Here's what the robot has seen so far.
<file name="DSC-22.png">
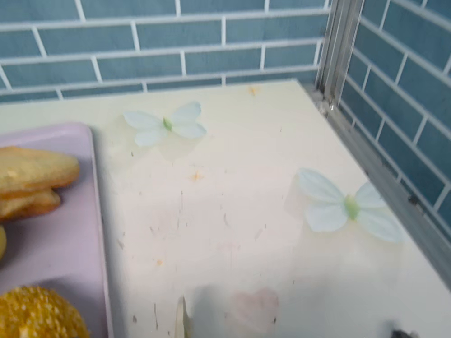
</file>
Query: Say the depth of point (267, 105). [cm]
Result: approximately 43.4 centimeters
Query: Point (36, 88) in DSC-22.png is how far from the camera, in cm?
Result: approximately 45.1 centimeters
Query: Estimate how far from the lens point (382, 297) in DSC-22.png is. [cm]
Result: approximately 23.2 centimeters
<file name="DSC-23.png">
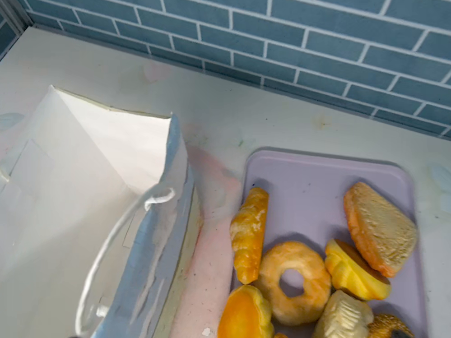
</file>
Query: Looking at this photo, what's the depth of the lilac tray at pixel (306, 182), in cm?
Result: approximately 50.0 centimeters
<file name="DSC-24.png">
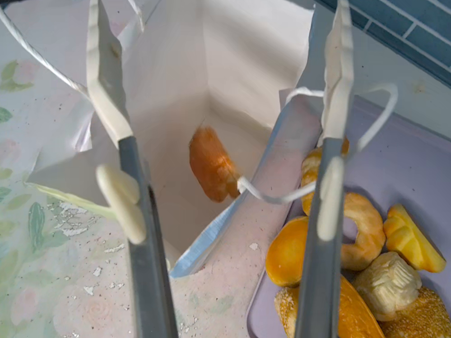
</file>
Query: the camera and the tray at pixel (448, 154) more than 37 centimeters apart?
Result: yep
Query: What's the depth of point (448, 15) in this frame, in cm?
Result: approximately 44.8 centimeters
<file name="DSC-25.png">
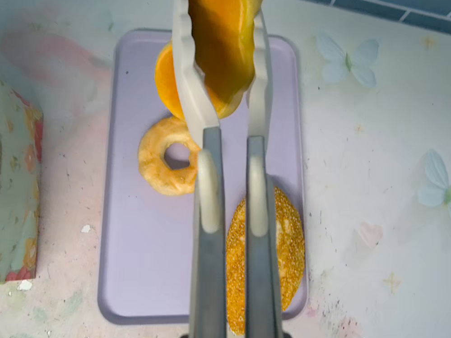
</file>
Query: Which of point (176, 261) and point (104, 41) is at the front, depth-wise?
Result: point (176, 261)
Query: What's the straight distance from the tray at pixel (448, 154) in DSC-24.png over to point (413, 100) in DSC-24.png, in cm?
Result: approximately 9.9 centimeters
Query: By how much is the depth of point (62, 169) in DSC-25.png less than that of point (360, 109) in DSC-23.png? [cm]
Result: 14.7 centimeters
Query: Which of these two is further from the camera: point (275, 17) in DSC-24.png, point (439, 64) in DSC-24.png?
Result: point (439, 64) in DSC-24.png
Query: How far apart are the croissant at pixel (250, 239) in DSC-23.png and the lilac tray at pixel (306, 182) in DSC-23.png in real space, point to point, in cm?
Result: approximately 16.1 centimeters
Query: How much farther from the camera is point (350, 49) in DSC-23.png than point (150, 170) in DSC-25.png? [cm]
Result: 7.5 centimeters
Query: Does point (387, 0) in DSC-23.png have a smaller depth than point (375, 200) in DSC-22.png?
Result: nope
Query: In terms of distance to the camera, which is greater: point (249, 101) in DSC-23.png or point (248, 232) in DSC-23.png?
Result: point (249, 101) in DSC-23.png
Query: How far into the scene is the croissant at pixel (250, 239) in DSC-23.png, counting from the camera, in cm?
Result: approximately 39.4 centimeters
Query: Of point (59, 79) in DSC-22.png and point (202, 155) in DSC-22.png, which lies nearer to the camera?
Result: point (202, 155) in DSC-22.png
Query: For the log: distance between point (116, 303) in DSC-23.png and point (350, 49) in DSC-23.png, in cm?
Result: approximately 45.7 centimeters
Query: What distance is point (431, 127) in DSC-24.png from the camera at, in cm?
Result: approximately 49.3 centimeters
